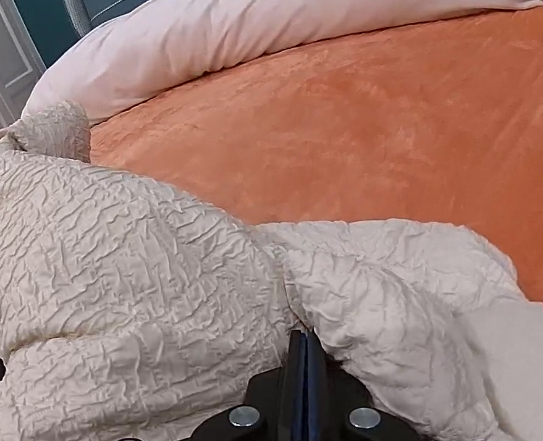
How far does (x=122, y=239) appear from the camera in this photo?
0.114 m

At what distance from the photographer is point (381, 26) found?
600mm

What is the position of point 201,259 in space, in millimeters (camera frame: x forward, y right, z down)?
(120, -23, 12)

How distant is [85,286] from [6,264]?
0.036 m

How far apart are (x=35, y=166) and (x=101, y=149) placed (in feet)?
1.776

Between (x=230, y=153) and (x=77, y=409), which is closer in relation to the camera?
(x=77, y=409)

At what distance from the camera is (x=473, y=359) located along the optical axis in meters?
0.103

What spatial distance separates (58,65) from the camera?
0.826m

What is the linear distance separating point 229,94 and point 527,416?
55.9 centimetres

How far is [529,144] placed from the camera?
0.224 meters

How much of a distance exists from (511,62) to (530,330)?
375mm

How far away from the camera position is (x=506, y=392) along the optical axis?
0.295ft

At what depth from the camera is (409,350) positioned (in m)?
0.099

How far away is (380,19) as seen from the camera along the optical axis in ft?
1.932

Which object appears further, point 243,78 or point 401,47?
point 243,78

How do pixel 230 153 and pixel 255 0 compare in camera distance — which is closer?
pixel 230 153

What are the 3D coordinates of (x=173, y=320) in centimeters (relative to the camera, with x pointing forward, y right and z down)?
(10.3, -2.8, 2.8)

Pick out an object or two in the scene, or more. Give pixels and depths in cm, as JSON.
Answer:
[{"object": "crinkled cream quilted jacket", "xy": [114, 278], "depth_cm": 10.6}, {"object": "orange plush bedspread", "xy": [528, 142], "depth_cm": 22.7}]
